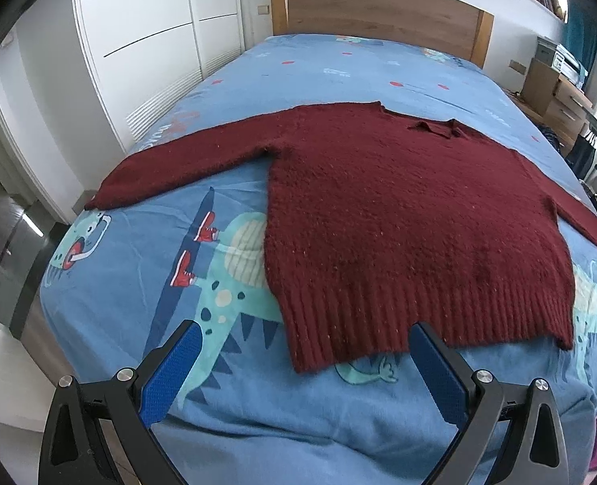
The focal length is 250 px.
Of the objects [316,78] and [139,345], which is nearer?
[139,345]

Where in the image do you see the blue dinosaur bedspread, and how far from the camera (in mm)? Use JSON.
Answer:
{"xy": [261, 433], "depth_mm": 165}

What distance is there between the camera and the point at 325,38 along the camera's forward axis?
1.063m

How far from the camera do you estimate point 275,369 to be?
196mm

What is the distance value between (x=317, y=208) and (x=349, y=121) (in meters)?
0.212

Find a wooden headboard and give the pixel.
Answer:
[382,9]

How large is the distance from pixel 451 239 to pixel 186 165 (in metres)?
0.386

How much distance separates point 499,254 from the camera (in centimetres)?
22.2

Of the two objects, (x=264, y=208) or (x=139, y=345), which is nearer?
(x=139, y=345)

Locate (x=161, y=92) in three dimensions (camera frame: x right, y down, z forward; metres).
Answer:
(-0.621, -0.680, 0.836)

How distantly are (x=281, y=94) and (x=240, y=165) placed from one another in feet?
0.930

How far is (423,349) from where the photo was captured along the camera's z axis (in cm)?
8.9

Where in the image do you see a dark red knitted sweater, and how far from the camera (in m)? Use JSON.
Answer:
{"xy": [382, 204], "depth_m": 0.271}

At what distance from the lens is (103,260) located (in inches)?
10.84

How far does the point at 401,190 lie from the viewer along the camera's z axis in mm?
283

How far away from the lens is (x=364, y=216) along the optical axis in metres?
0.263

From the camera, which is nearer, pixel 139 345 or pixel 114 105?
pixel 139 345

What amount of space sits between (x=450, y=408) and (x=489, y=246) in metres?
0.249

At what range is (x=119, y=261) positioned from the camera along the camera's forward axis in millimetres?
271

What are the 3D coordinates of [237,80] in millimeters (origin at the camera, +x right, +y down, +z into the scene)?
(-183, -481, 603)
